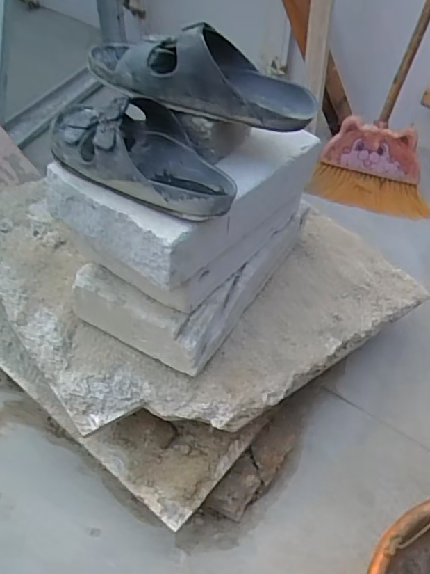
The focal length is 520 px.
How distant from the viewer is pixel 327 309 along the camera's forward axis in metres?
0.791

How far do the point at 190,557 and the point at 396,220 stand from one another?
0.848 m

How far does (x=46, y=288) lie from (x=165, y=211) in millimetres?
322

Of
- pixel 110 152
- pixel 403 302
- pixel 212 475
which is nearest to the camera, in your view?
pixel 110 152

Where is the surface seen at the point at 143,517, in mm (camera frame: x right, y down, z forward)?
(-105, 338, 767)

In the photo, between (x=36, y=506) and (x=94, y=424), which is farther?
(x=36, y=506)

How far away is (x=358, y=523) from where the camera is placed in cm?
76.6

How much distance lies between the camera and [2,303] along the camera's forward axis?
77.2cm

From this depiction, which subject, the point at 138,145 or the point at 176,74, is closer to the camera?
the point at 176,74

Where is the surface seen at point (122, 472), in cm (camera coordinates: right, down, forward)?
(-12.8, 25.5, 72.2)

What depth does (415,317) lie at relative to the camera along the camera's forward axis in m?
0.972

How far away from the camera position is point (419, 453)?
0.838 meters

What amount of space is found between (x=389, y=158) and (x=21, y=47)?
931mm

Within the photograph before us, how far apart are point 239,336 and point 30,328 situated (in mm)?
293

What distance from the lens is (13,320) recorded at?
747mm

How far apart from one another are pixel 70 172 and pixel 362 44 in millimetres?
1139

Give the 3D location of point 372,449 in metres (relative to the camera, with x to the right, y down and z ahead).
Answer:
(0.255, 0.262, 0.839)

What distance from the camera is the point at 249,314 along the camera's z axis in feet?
2.518

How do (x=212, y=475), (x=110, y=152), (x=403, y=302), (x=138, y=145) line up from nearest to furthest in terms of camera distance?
(x=110, y=152) < (x=138, y=145) < (x=212, y=475) < (x=403, y=302)

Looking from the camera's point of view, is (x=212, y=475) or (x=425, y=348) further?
(x=425, y=348)

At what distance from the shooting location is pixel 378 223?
1.196 m

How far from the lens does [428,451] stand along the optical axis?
2.754 ft

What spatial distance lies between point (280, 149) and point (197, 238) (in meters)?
0.195
